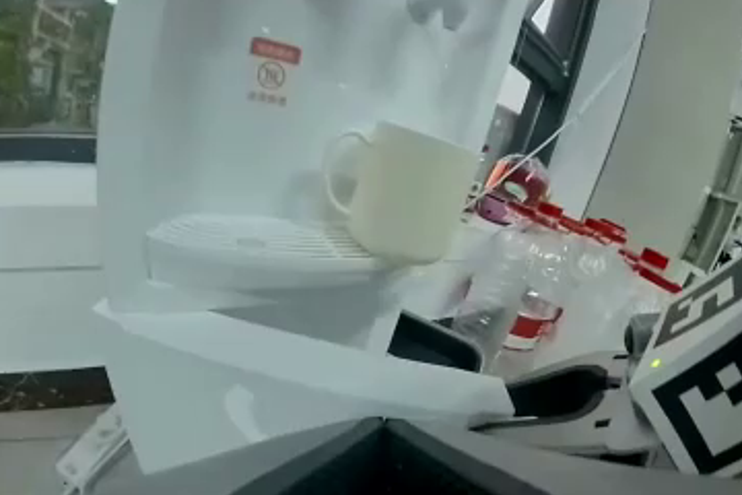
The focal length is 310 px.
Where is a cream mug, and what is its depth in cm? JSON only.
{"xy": [415, 178], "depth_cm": 19.8}
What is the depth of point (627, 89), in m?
0.942
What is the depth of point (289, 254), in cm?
19.8
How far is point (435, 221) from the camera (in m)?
0.215
